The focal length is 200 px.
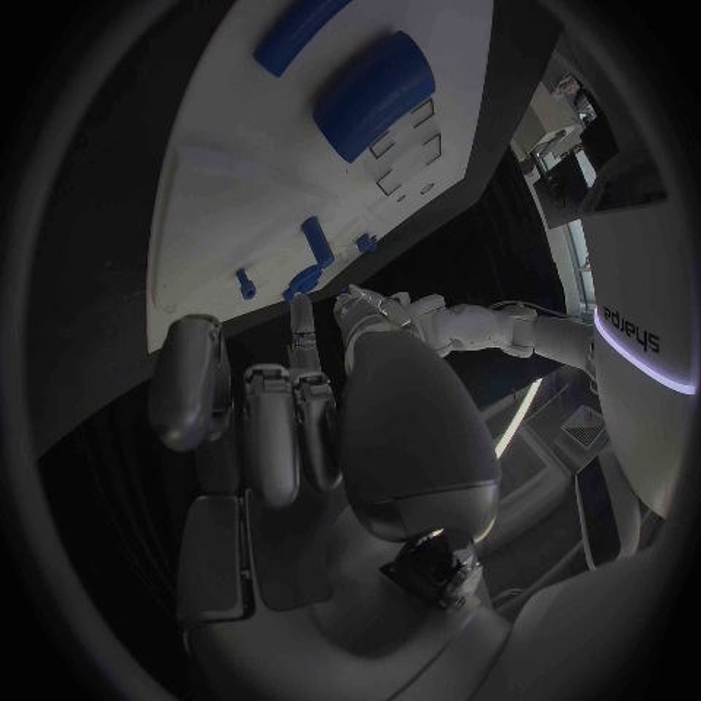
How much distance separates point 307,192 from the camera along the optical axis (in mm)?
126

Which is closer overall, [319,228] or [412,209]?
[319,228]

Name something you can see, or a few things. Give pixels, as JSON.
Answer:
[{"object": "white forearm casing", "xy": [466, 326]}]

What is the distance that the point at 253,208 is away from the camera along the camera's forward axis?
106 mm

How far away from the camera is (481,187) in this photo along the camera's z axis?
1.266 ft

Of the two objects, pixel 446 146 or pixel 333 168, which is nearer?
pixel 333 168

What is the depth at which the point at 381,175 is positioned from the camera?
14.1 cm

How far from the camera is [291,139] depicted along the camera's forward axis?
3.45 inches

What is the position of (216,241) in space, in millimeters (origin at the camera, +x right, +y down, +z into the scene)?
(-85, -57, 106)

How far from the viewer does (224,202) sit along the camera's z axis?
0.09 meters

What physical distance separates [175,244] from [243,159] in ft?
0.18

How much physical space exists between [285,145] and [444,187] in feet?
1.01

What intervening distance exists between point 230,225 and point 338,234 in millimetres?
172

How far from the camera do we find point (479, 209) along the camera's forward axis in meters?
0.98

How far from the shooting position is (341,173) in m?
0.14

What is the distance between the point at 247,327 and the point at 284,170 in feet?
1.13

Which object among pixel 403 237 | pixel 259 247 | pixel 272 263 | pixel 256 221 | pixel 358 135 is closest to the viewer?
pixel 358 135

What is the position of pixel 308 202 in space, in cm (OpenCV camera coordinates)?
(-2.8, -9.2, 13.6)
